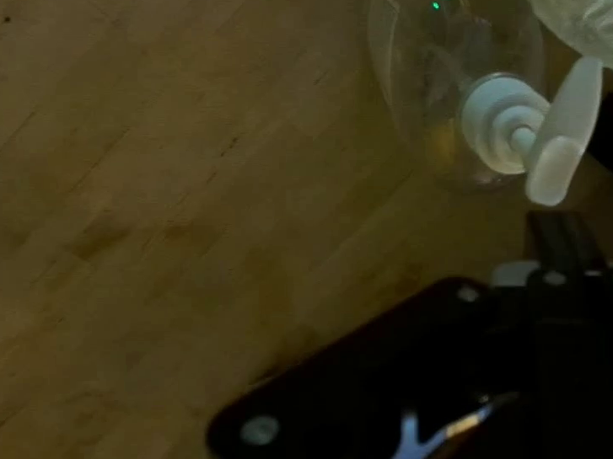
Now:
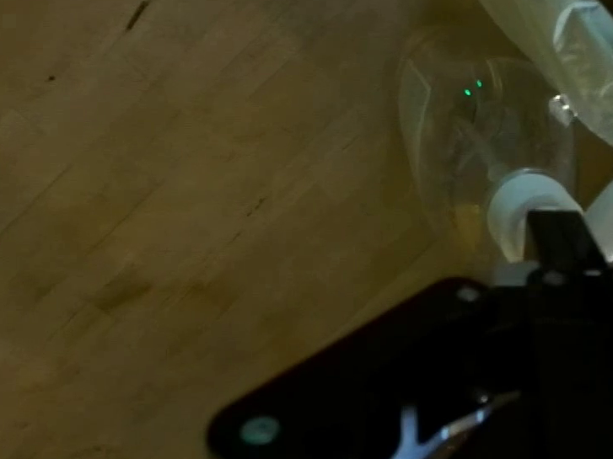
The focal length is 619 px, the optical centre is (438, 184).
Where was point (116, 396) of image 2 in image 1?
[103, 341]
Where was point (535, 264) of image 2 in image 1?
on the gripper
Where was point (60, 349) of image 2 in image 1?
[41, 297]
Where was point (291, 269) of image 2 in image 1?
[269, 207]
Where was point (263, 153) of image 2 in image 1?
[233, 91]
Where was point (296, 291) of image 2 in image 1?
[276, 229]
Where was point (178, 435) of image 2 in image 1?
[168, 376]
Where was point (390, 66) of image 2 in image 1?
out of view
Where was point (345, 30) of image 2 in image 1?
out of view
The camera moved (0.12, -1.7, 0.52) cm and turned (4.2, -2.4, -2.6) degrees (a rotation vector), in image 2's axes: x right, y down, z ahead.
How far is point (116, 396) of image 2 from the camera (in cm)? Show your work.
Match in image 1: (103, 341)
Lens distortion: small
With the camera's turn undone = (103, 341) rotated by (-4.2, 2.4, 2.6) degrees = (122, 371)
Parallax in y = 371 - 396 = -25 px
Pixels from centre = 371 - 184 = 187 px
Depth = (focal length * move down - pixels from centre * move ahead) / parallax = (619 * (-1.7) - 187 * 0.52) / (-25) = (-1052.3 - 97.24) / (-25) = -1149.54 / (-25) = 46.0 cm
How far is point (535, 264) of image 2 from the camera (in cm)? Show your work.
Match in image 1: it moves with the camera, so can't triangulate
Depth ~ 14.1 cm
